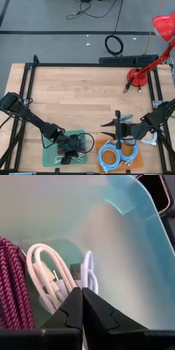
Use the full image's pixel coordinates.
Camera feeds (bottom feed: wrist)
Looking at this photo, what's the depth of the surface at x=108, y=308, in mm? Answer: 77 millimetres.
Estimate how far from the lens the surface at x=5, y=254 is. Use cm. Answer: 10.4 centimetres.
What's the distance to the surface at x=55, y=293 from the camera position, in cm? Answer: 11.1 centimetres.
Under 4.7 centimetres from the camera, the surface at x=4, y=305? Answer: No.
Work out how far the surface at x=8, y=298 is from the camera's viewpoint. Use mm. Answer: 98 millimetres.
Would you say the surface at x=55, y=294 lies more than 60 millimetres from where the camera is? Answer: Yes.
